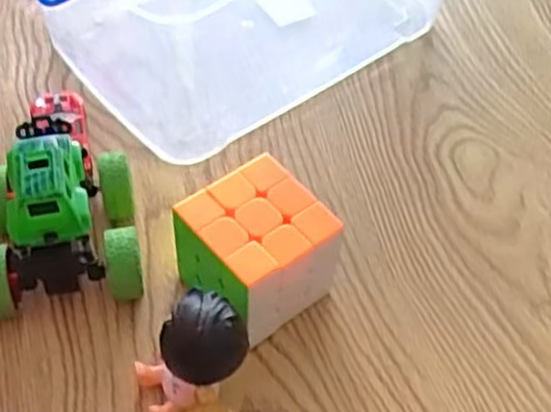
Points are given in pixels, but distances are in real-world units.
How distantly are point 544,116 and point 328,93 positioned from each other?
13.1 cm

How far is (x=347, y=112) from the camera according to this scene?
46.5cm

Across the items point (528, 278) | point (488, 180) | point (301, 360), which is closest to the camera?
point (301, 360)

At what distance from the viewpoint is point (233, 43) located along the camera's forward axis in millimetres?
478

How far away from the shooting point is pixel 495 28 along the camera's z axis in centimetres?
51.9

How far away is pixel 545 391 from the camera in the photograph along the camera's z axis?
1.168 ft

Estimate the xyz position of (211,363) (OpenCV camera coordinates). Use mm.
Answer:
(-26, 63, 303)

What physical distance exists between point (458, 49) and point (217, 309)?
0.285 m

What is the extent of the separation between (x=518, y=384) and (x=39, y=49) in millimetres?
342

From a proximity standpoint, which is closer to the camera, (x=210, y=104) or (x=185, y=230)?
(x=185, y=230)

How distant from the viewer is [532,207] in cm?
42.4

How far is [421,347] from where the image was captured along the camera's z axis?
0.368 metres

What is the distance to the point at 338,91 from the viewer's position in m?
0.471

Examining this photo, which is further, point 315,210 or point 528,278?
point 528,278

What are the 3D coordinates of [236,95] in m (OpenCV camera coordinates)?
(-0.023, -0.065, 0.448)

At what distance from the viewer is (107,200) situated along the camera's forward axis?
38.9 centimetres

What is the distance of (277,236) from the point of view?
334 millimetres

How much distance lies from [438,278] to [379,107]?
0.126 meters

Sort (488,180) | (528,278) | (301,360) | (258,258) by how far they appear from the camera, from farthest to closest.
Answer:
(488,180)
(528,278)
(301,360)
(258,258)

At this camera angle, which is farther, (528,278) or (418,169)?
(418,169)

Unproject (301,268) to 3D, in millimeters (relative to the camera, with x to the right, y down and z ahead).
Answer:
(11, 28, 339)

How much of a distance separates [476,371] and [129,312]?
6.61 inches

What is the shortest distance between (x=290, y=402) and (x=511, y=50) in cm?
28.8
